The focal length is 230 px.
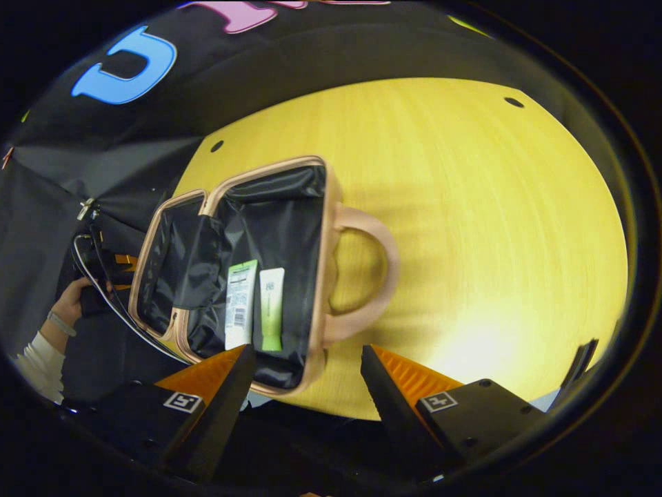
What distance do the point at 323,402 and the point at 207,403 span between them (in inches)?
8.37

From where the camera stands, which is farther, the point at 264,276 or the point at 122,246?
the point at 122,246

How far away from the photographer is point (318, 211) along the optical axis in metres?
0.303

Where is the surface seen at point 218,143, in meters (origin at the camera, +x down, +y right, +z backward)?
(-0.385, -0.345, -0.558)

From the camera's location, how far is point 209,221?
1.049ft

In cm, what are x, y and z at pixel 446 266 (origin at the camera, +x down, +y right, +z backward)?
(2.1, 13.4, -22.8)

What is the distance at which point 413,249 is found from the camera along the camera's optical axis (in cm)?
25.0

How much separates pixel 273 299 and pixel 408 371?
206mm

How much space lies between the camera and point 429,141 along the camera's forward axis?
29.4cm

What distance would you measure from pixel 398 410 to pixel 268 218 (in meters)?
0.332

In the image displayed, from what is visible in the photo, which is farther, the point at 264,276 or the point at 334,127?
the point at 334,127

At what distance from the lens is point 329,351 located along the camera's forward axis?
237 mm

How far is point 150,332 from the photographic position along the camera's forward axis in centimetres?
26.8

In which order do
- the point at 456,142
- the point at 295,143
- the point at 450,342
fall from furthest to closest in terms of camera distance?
1. the point at 295,143
2. the point at 456,142
3. the point at 450,342

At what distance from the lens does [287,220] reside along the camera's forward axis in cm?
32.3

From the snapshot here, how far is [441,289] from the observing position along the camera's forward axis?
22.1 cm

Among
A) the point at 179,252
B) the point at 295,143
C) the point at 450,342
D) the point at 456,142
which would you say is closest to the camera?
the point at 450,342

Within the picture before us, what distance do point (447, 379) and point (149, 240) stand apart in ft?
1.918

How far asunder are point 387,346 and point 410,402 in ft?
0.516

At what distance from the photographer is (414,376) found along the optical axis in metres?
0.094

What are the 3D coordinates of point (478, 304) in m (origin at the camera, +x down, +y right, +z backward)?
(0.068, 0.168, -0.198)

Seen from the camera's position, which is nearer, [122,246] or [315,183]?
[315,183]

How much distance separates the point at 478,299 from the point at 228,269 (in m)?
0.357
